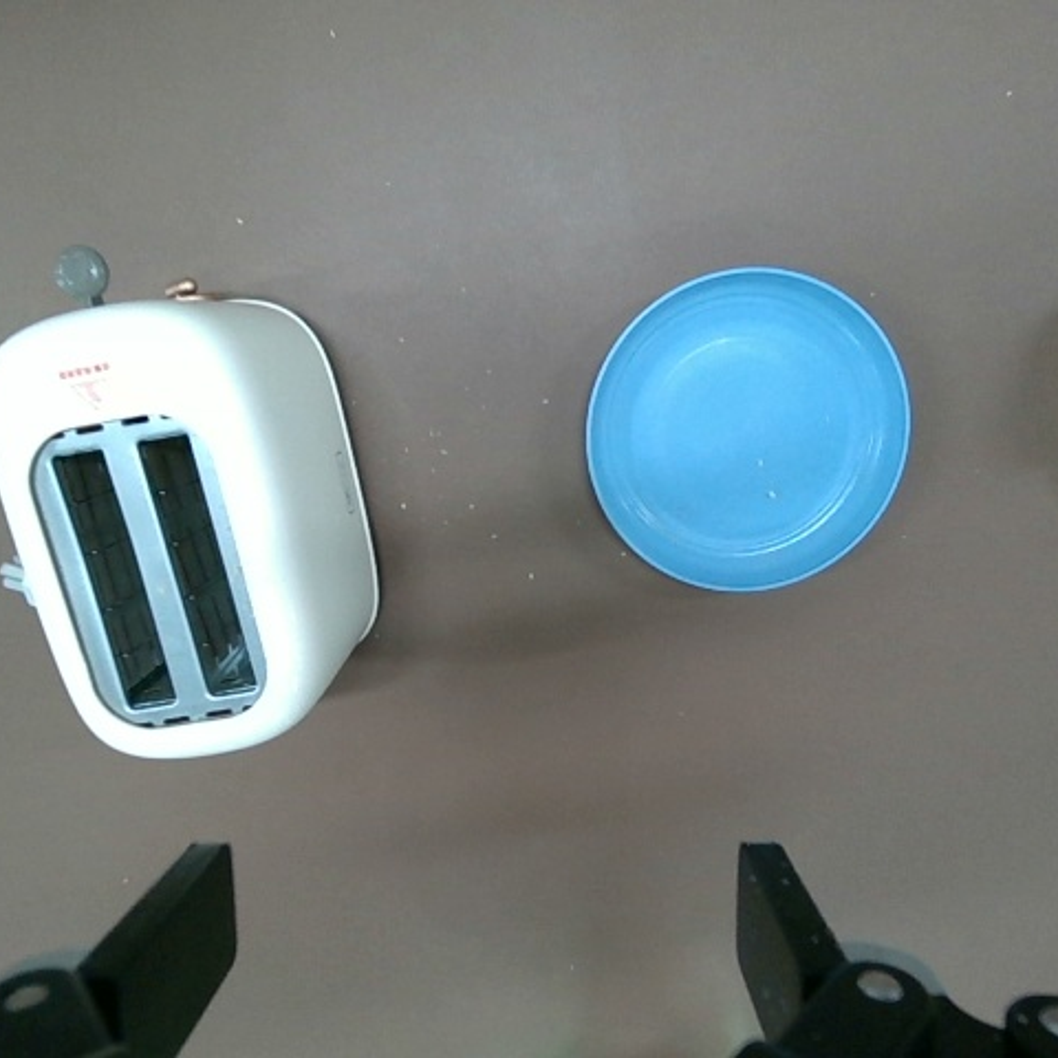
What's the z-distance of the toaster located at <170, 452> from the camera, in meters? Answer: 0.424
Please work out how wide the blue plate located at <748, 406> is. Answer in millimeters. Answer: 198
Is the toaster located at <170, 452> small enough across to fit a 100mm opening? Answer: no
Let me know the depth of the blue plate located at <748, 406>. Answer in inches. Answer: 21.2
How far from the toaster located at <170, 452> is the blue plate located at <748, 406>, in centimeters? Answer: 33.7
